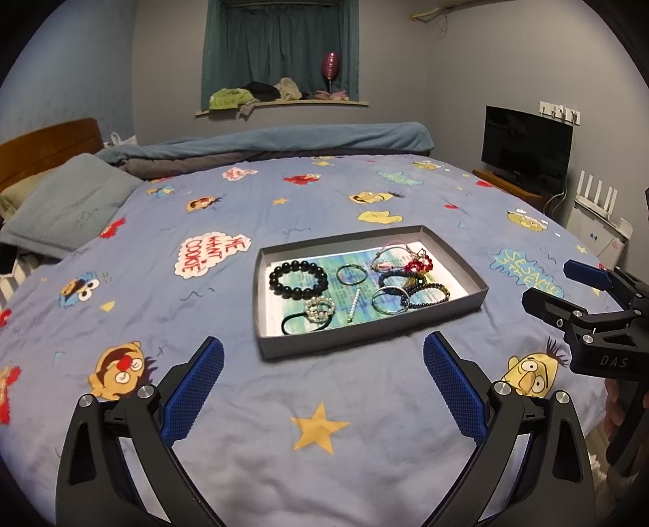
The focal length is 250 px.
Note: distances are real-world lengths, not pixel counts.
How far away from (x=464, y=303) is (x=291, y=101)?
7.644 ft

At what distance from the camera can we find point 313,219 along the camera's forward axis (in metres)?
0.545

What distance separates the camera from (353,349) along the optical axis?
26.4 centimetres

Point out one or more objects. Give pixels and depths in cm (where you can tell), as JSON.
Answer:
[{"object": "tray", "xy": [367, 332], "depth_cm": 26.3}, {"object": "dark hair tie", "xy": [321, 310]}, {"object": "metal bangle", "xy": [390, 299]}, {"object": "thin ring bangle", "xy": [352, 274]}, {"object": "slim pearl clip", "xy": [353, 305], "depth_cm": 31.8}]

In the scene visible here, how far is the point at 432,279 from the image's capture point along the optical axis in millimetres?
357

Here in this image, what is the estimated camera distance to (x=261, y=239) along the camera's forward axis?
0.479 meters

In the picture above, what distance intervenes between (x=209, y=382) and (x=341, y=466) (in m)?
0.155

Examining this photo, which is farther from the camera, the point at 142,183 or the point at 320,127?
the point at 320,127

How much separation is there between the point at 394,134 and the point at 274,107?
1.353 m

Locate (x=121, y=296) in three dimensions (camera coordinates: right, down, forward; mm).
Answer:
(-353, 51, 326)

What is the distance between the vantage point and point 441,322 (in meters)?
0.283

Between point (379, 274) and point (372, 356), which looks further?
point (379, 274)

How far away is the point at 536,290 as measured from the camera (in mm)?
125

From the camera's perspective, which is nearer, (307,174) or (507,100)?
(307,174)

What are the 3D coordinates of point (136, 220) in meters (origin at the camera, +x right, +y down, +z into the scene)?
(-0.555, -0.139, 0.572)

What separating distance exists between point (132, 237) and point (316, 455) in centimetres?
62.5

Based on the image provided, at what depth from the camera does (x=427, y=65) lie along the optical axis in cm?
179.8

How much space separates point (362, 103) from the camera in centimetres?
202.7
